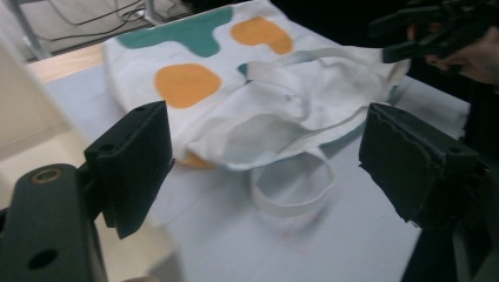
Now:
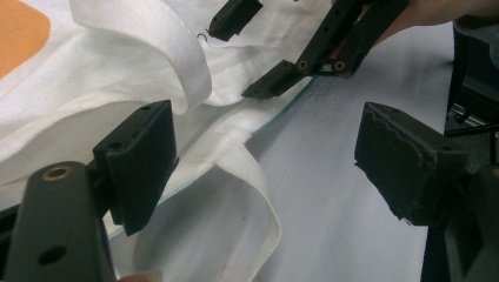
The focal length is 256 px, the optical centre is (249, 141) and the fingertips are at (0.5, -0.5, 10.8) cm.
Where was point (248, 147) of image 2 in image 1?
[321, 148]
